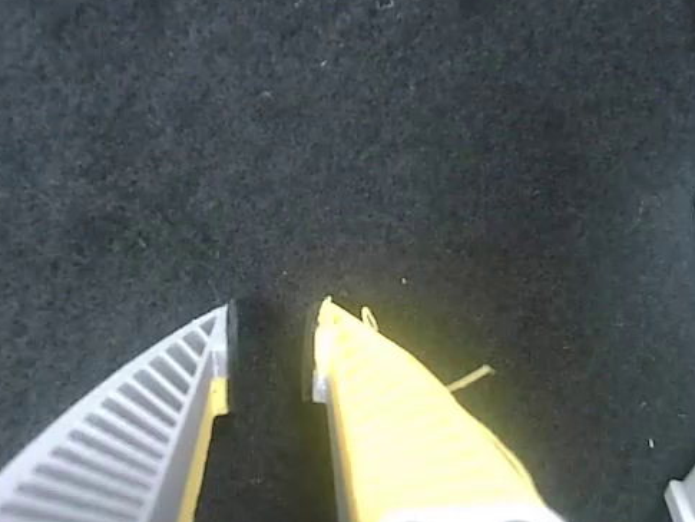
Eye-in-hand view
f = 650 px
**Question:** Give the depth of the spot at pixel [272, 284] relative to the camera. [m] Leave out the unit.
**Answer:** 0.123

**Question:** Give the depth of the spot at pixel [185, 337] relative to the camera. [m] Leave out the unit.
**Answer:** 0.109

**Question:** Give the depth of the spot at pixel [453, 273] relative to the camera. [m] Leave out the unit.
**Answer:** 0.133

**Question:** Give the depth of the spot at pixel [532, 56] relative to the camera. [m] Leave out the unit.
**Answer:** 0.132

